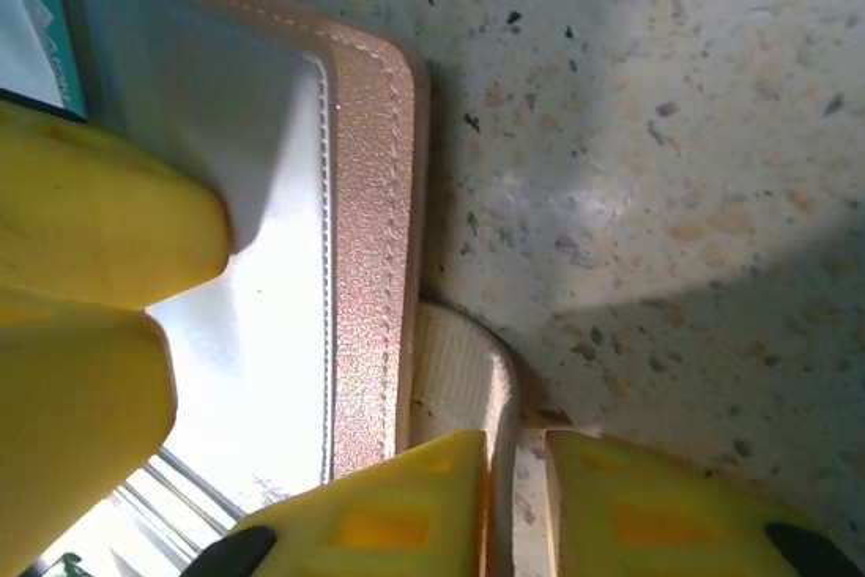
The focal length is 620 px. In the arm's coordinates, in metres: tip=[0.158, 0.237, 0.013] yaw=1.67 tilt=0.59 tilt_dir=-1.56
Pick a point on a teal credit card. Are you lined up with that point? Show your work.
Teal credit card: pixel (60, 52)
Spot straight below the gripper: (534, 441)
Offset right in the picture ≈ -0.109 m
Offset up in the picture ≈ 0.054 m
Picture right, in the arm's axes = (cos(yaw), sin(yaw)) = (cos(1.67), sin(1.67)) = (-0.099, 0.995)
Picture up, in the arm's axes = (-sin(yaw), cos(yaw)) = (-0.995, -0.099)
Move = offset right × picture right + offset up × picture up = -0.109 × (-0.099, 0.995) + 0.054 × (-0.995, -0.099) = (-0.043, -0.114) m
Target = tip + move = (0.158, 0.237) + (-0.043, -0.114) = (0.115, 0.123) m
Length of the move = √((-0.043)² + (-0.114)²) = 0.122 m
Lined up (within 0.02 m)? 0.122 ≥ 0.02, so no
